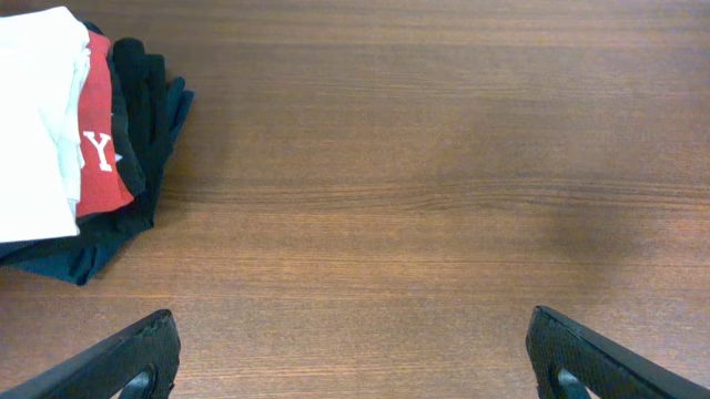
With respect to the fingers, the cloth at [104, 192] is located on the left.
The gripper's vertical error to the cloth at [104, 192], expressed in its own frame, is 0.064m down.
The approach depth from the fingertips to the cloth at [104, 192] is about 0.223m.
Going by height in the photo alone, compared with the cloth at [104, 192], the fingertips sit lower.
